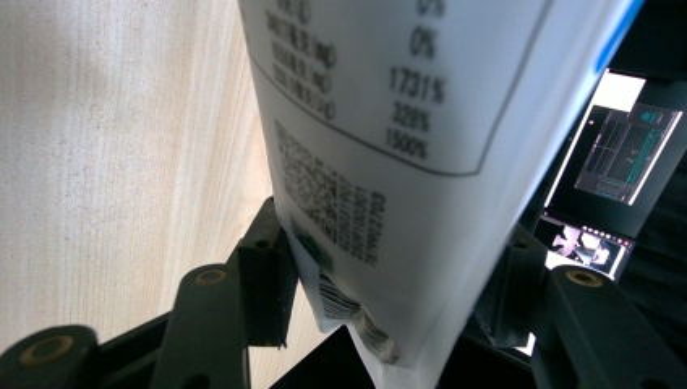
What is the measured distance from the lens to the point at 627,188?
1100mm

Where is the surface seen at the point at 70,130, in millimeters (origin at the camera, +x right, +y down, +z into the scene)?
(-109, -25, 140)

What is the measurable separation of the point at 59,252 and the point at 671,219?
5.627ft

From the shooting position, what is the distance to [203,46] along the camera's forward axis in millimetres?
175

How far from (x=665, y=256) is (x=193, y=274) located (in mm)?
1731

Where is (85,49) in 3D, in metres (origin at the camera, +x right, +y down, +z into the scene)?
(-0.099, -0.056, 0.135)

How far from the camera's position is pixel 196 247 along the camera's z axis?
218mm

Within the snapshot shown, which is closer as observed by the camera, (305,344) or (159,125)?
(159,125)

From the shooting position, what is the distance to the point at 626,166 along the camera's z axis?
108.4cm

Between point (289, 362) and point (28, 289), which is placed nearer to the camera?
point (28, 289)

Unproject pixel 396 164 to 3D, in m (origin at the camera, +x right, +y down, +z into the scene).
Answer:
(0.007, -0.004, 0.047)

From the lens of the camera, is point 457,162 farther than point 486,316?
No

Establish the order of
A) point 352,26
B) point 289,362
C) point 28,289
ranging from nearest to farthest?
1. point 352,26
2. point 28,289
3. point 289,362

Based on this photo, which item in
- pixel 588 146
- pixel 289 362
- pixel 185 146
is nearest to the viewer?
pixel 185 146

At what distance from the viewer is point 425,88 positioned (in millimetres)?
40

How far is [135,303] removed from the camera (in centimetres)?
19.5

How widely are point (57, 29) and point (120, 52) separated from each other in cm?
2.2

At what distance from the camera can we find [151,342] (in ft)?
0.21

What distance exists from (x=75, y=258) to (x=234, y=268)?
134 mm

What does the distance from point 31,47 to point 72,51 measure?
12 millimetres

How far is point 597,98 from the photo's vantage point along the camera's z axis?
3.455 ft

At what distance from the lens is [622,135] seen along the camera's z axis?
1058 mm

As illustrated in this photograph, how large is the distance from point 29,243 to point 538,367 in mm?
182
